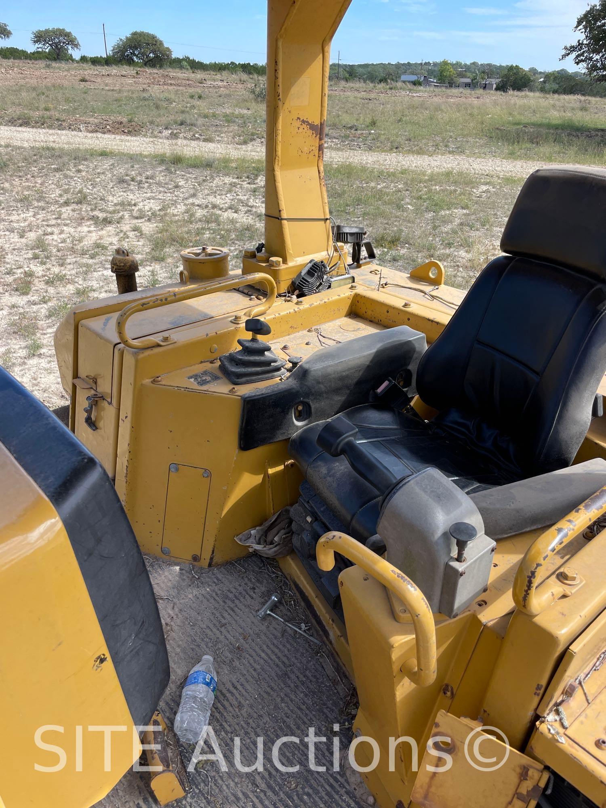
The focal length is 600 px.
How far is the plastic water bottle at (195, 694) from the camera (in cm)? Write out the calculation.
Opposite edges: (208, 655), (186, 742)
True size across the view ≈ 31.8 cm
Size in the image = √((208 - 186)² + (742 - 655)²) = 90 px
Distance = focal length · true size / size in the image = 600 · 31.8 / 90 = 212.0 cm
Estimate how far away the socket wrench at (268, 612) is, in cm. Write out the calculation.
Opposite edges: (273, 593), (318, 645)
True size across the view ≈ 29.2 cm
Size in the image = √((318 - 273)² + (645 - 593)²) = 69 px
Distance = focal length · true size / size in the image = 600 · 29.2 / 69 = 253.9 cm
